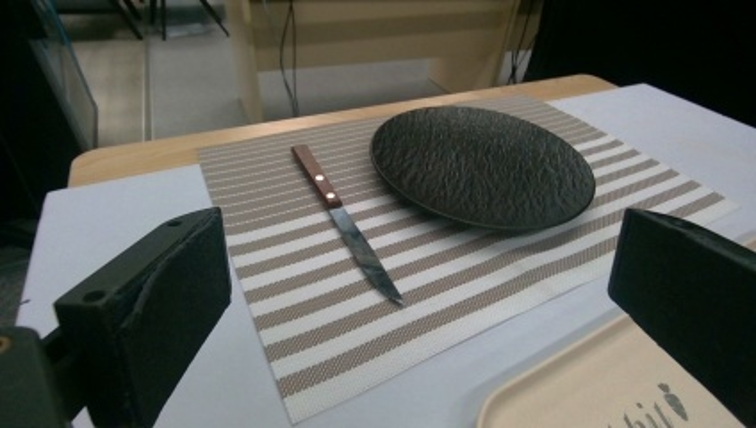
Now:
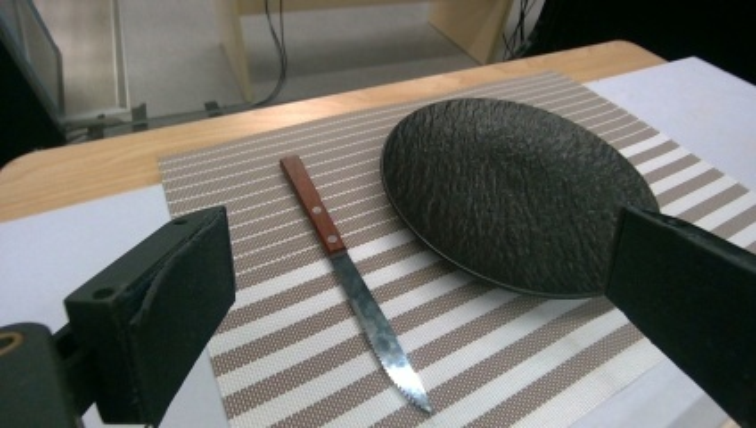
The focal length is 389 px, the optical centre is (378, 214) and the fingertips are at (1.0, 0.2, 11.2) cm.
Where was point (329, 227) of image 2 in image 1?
[329, 188]
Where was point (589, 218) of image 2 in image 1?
[539, 186]
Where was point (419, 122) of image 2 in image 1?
[403, 122]
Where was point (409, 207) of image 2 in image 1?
[391, 174]
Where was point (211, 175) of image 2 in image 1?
[237, 158]
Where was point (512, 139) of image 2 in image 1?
[479, 135]
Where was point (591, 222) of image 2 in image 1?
[540, 189]
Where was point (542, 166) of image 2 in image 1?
[504, 153]
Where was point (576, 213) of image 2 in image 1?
[529, 183]
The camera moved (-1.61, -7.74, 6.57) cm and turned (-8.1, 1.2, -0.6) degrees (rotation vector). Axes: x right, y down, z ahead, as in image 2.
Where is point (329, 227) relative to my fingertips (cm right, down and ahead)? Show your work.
Same point in image 1: (329, 188)
Lens distortion: small
Corrected for the turn = (329, 188) rotated by (8.1, -1.2, 0.6) degrees = (320, 131)
Shift in y = 131 - 227 = -96 px
Pixels from centre = 131 - 214 = -83 px
Depth = (focal length × move down - pixels from centre × move ahead) / shift = (389 × (-7.74) - (-83) × 6.57) / (-96) = (-3010.86 - (-545.31)) / (-96) = -2465.55 / (-96) = 25.7 cm
Right of the camera = (x - centre x) × depth / focal length = (329 - 378) × 25.7 / 389 = -3.2 cm
Down from the camera = (y - centre y) × depth / focal length = (227 - 214) × 25.7 / 389 = 0.9 cm
Offset = (right, down, depth) - fingertips = (-3.2, 0.9, 25.7) - (1.0, 0.2, 11.2) = (-4.2, 0.7, 14.5) cm
Is that point where the fingertips would close? no
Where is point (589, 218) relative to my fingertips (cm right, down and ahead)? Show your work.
Same point in image 1: (539, 186)
Lens distortion: small
Corrected for the turn = (539, 186) rotated by (8.1, -1.2, 0.6) degrees = (533, 132)
Shift in y = 132 - 218 = -86 px
Pixels from centre = 132 - 214 = -82 px
Depth = (focal length × move down - pixels from centre × move ahead) / shift = (389 × (-7.74) - (-82) × 6.57) / (-86) = (-3010.86 - (-538.74)) / (-86) = -2472.12 / (-86) = 28.7 cm
Right of the camera = (x - centre x) × depth / focal length = (589 - 378) × 28.7 / 389 = 15.6 cm
Down from the camera = (y - centre y) × depth / focal length = (218 - 214) × 28.7 / 389 = 0.3 cm
Offset = (right, down, depth) - fingertips = (15.6, 0.3, 28.7) - (1.0, 0.2, 11.2) = (14.6, 0.1, 17.5) cm
Is that point where the fingertips would close? no
